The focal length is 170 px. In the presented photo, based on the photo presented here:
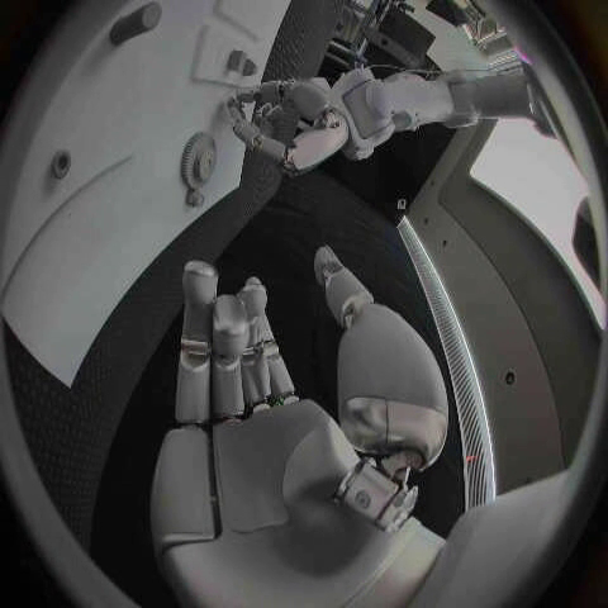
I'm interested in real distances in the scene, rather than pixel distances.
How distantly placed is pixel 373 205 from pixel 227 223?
8.701ft

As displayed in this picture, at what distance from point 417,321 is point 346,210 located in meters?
1.199

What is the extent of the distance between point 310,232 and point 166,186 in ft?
3.742

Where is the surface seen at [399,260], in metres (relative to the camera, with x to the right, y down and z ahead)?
(1.144, -0.386, 1.732)

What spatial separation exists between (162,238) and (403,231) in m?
2.913

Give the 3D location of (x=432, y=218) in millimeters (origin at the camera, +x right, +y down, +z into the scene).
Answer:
(1805, -912, 1792)

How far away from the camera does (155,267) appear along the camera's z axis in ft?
0.588

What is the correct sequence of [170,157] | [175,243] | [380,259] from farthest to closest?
[380,259]
[175,243]
[170,157]

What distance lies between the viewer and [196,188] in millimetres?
179

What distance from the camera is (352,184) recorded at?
226.3cm

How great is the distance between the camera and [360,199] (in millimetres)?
2315

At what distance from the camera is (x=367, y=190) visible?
2.263 metres

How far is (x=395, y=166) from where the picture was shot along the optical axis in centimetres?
195.8

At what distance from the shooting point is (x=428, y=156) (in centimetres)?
171.9

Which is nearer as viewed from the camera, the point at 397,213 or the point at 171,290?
the point at 171,290

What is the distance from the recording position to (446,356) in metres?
1.136

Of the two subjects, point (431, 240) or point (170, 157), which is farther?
point (431, 240)

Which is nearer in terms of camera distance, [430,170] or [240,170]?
[240,170]

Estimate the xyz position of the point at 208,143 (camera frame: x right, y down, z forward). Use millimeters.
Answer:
(-112, -157, 158)

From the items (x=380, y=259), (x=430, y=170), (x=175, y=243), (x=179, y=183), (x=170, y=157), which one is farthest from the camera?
(x=430, y=170)

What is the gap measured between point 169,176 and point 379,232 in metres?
2.169

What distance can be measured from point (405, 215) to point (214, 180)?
9.812ft

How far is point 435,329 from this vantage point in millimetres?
1302
